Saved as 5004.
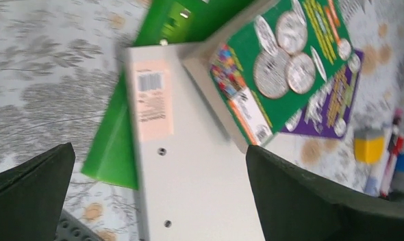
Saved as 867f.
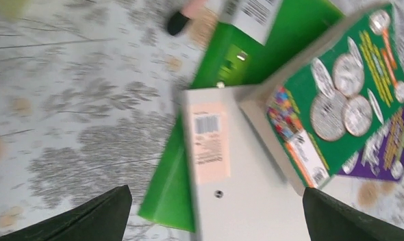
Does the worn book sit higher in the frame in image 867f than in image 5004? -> no
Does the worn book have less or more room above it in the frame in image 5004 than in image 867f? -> less
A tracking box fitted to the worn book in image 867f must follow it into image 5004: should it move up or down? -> up
